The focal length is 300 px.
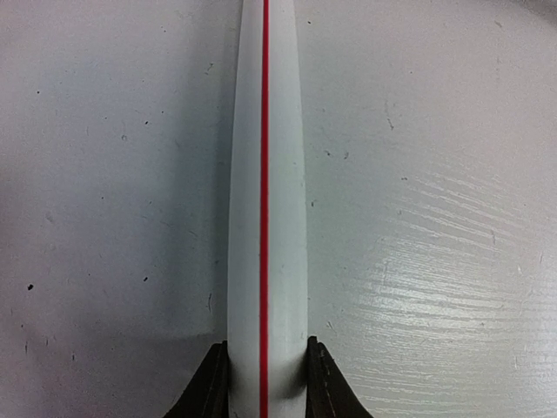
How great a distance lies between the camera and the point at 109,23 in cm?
15.1

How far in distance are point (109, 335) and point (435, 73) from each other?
0.631 feet

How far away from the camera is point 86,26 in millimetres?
154

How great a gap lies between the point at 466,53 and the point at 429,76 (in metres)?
0.038

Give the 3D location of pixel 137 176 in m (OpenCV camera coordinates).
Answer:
(-0.057, -0.012, 0.119)

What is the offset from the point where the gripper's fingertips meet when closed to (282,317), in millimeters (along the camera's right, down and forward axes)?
(4, -13, 4)

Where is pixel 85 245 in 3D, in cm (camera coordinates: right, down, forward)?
(-8.2, 1.8, 11.3)

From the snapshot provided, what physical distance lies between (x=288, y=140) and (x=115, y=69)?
0.108 meters

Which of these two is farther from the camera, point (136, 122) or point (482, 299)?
point (136, 122)

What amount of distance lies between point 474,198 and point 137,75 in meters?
0.171

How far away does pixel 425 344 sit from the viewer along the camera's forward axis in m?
0.093

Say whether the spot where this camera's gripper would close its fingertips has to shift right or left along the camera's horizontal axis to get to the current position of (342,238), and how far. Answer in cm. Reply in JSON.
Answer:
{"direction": "right", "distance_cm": 2.6}

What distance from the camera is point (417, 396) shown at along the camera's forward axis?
0.288ft

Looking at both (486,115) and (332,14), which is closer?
(486,115)

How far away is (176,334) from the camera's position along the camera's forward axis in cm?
10.1

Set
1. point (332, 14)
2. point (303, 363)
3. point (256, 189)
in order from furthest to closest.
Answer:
point (332, 14) → point (256, 189) → point (303, 363)

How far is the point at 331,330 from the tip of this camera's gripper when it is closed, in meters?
0.022

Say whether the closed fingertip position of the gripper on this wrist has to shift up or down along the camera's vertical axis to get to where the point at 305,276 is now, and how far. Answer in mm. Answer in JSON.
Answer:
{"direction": "up", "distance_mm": 26}

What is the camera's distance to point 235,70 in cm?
12.9

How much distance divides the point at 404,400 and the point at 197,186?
11.7 centimetres

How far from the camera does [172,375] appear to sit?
9.7 centimetres

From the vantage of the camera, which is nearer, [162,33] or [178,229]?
[178,229]

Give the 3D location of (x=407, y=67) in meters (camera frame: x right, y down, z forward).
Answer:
(0.067, -0.067, 0.124)

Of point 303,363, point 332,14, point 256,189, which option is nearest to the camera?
point 303,363

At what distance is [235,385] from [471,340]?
92 millimetres

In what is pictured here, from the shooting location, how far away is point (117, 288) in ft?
0.350

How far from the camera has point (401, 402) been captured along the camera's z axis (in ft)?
0.288
